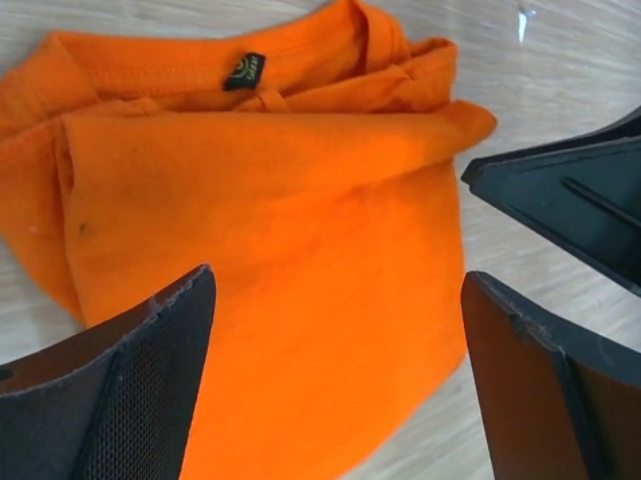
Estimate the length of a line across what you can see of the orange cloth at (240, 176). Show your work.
Actual size ≈ 21.7 cm
Opposite edges: (152, 39), (400, 424)
Apparent size = √((400 - 152)² + (424 - 39)²) = 458 px
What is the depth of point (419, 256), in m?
0.290
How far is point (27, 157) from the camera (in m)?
0.156
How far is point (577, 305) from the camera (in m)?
0.494
